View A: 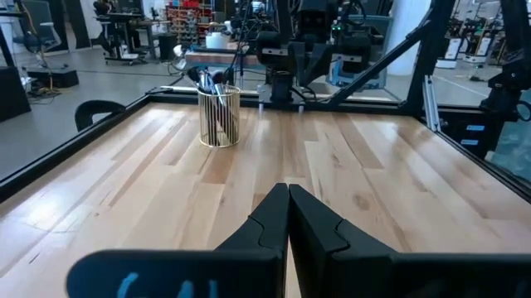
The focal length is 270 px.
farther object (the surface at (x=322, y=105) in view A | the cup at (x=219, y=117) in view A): the surface at (x=322, y=105) in view A
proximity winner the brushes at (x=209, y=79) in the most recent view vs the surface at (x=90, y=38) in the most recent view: the brushes at (x=209, y=79) in the most recent view
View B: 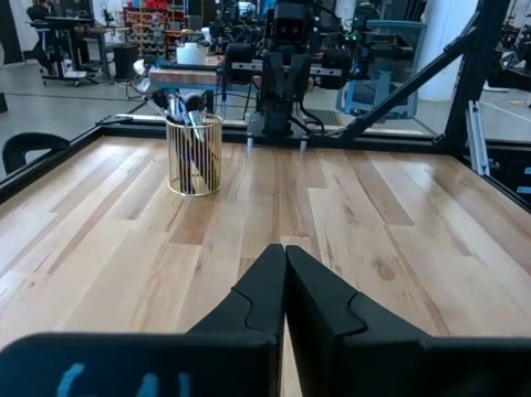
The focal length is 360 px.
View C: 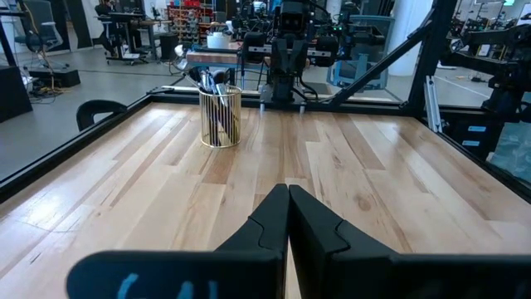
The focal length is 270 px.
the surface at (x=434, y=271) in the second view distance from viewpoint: 38.2 cm
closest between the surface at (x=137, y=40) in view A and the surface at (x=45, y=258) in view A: the surface at (x=45, y=258) in view A
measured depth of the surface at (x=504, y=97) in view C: 71.1 cm
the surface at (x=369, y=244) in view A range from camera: 6.1 cm
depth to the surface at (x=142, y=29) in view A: 451.5 cm
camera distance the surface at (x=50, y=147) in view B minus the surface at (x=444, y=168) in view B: -9.0 cm
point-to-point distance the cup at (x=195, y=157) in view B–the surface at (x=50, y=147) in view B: 28.1 cm
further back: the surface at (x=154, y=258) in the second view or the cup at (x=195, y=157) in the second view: the cup at (x=195, y=157) in the second view
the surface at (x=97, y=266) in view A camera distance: 3.4 cm
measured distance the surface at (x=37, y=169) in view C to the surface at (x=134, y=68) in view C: 492.8 cm
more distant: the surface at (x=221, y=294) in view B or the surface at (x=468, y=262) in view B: the surface at (x=468, y=262) in view B
